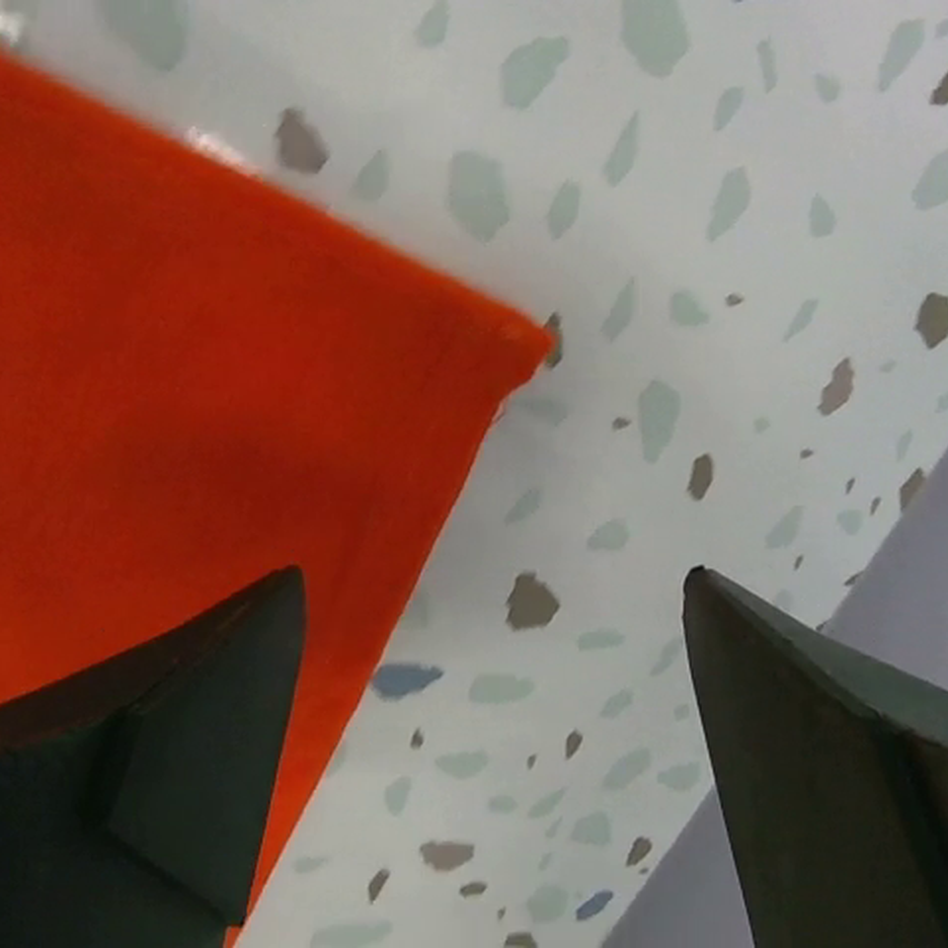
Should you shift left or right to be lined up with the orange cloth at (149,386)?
Left
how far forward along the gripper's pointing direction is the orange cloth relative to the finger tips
2.3 centimetres
